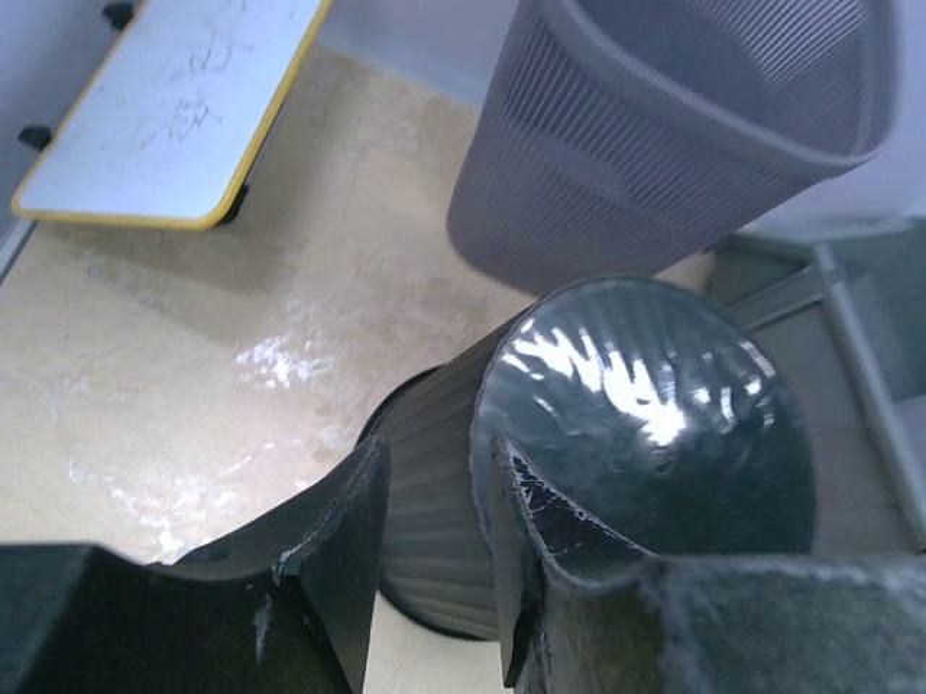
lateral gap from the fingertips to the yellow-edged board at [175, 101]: 0.215 m to the left.
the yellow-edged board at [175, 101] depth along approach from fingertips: 0.350 m.
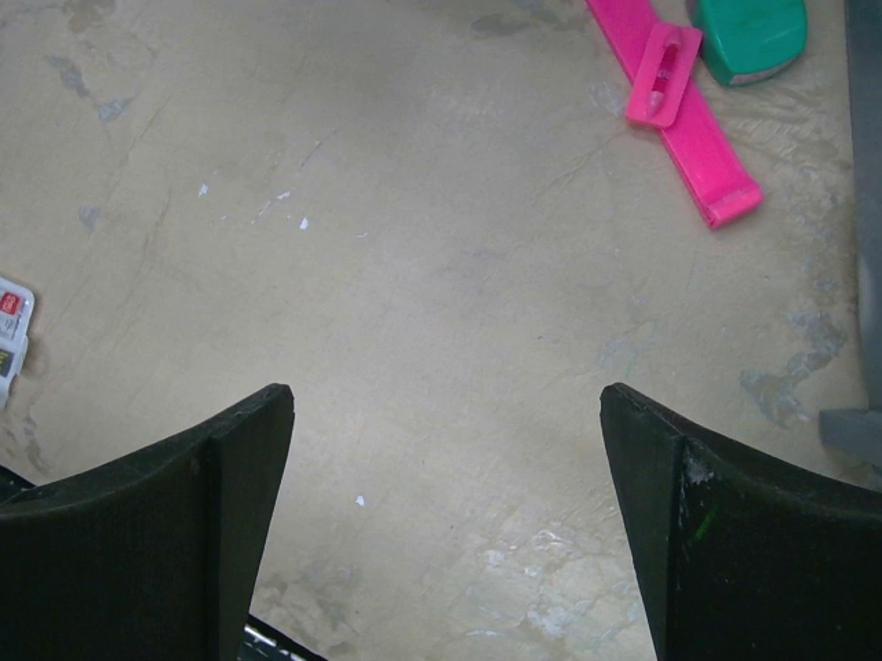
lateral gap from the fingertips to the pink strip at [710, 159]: 0.129 m to the right.
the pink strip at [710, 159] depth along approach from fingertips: 0.152 m.
